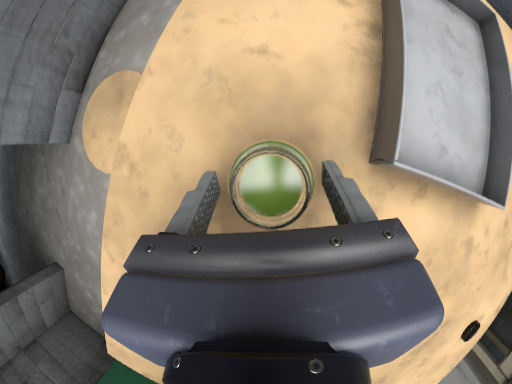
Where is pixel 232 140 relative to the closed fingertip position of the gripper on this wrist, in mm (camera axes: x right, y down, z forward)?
(-33, -37, 34)

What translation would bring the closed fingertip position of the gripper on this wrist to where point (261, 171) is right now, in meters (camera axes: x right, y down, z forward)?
(-0.007, -0.002, -0.022)

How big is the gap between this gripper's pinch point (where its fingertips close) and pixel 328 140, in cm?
7.3

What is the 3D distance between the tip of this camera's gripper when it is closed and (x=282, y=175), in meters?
0.02

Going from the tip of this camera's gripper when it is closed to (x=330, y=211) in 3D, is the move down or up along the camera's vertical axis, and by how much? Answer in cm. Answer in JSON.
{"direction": "down", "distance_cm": 3.1}

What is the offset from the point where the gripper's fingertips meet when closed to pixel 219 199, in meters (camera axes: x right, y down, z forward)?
(-0.046, 0.019, 0.044)

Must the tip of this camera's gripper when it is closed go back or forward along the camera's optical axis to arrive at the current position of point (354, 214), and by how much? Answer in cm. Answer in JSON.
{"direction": "back", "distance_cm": 6.5}

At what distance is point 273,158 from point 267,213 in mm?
38

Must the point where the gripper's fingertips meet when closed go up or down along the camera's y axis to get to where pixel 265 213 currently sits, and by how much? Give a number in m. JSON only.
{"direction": "down", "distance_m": 0.027}

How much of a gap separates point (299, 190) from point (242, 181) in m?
0.04

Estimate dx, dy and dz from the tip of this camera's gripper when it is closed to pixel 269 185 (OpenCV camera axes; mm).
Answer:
(-1, 8, -21)

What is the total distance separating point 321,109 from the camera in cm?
18.4

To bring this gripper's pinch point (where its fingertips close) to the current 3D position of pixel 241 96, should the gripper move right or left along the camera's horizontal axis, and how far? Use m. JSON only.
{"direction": "left", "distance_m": 0.024}

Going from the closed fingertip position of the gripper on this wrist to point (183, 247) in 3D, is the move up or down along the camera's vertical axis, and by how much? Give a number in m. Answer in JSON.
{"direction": "down", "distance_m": 0.033}

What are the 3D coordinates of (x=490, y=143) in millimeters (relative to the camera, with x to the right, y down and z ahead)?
(316, -65, 154)

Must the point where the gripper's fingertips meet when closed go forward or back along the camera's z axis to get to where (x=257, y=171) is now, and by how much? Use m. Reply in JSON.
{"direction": "back", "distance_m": 0.022}

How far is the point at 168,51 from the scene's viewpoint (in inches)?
7.37

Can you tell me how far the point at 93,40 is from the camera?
0.81 meters

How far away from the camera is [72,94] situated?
2.919ft

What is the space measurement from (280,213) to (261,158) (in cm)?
3.9
